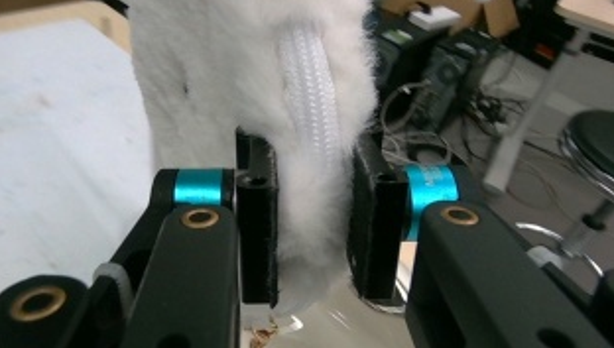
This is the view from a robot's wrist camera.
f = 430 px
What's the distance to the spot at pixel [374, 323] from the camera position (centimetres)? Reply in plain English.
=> From the lens, the spot at pixel [374, 323] is about 30.2 centimetres away.
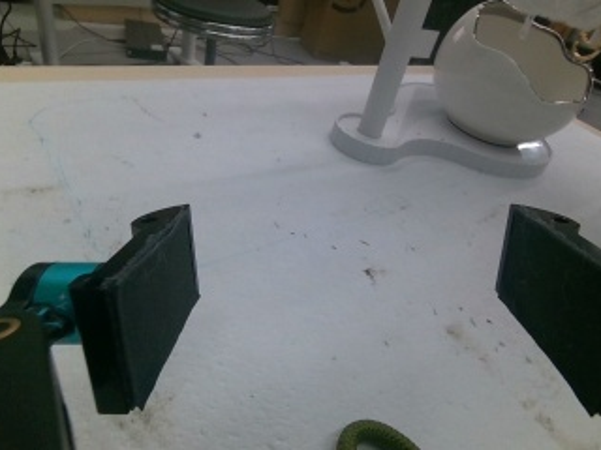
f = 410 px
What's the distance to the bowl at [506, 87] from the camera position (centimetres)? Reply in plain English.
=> From the lens, the bowl at [506, 87] is about 31.6 centimetres away.
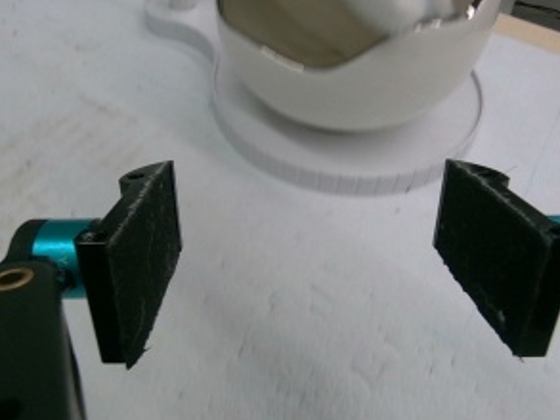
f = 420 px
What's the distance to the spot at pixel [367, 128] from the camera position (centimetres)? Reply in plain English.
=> From the lens, the spot at pixel [367, 128] is about 20.8 centimetres away.
